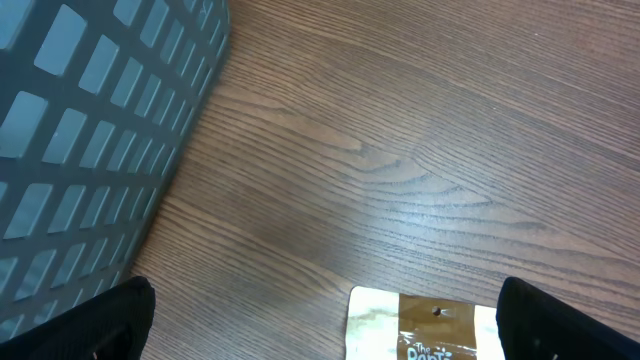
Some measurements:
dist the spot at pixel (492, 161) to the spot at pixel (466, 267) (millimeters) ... 102
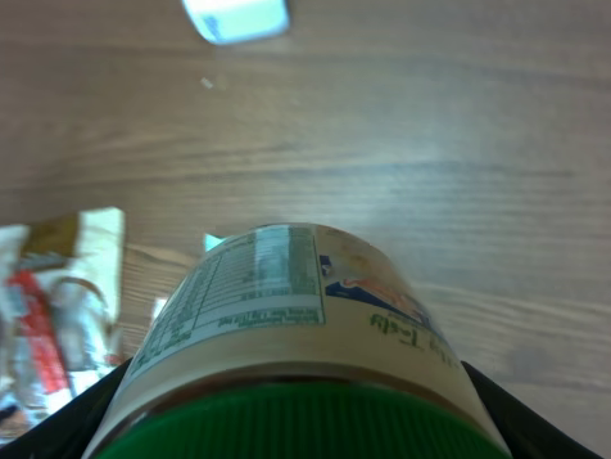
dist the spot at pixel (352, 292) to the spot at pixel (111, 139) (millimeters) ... 436
